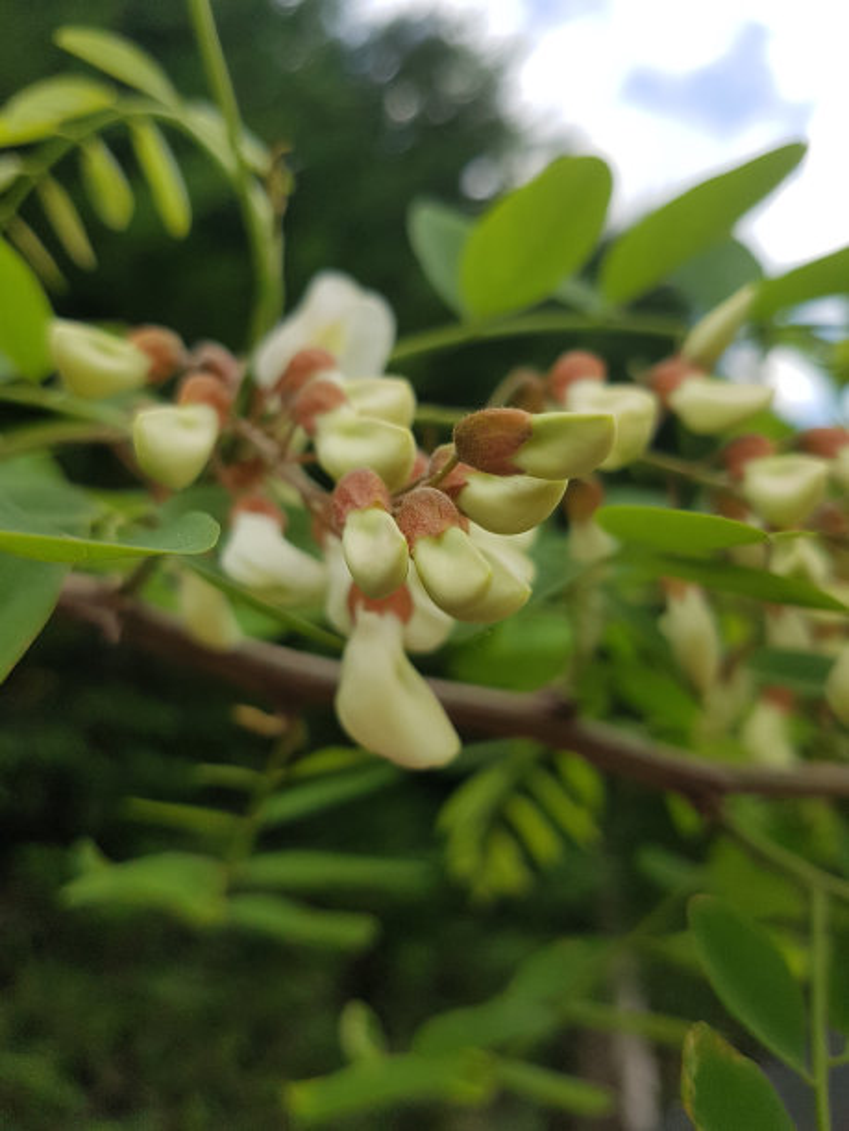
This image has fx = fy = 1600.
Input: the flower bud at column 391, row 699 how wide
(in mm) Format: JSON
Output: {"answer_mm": 9}
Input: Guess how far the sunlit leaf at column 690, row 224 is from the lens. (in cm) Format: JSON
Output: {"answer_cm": 20}
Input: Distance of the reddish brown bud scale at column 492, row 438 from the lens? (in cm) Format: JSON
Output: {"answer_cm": 14}
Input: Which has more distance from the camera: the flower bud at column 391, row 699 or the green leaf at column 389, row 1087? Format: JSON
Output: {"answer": "green leaf"}
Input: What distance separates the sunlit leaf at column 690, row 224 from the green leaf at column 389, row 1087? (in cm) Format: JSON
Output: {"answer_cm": 13}
